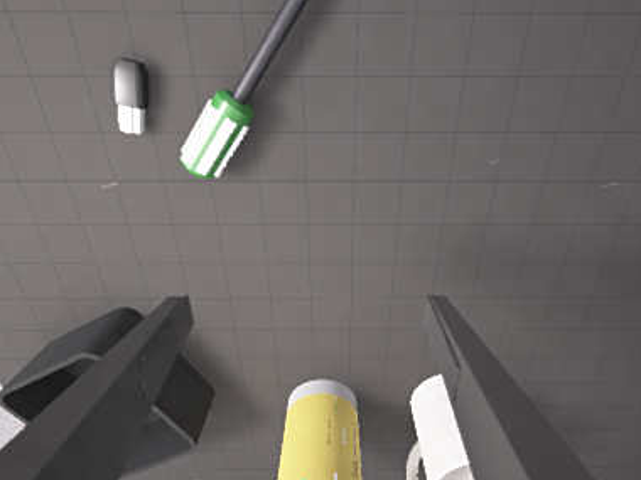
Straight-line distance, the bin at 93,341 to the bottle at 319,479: 19 cm.
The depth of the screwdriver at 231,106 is 20 cm.
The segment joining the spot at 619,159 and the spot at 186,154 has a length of 28 cm.
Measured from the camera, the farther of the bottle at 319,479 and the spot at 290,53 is the bottle at 319,479.
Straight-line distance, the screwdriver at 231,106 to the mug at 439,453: 28 cm.
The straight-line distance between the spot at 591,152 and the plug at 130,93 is 29 cm.
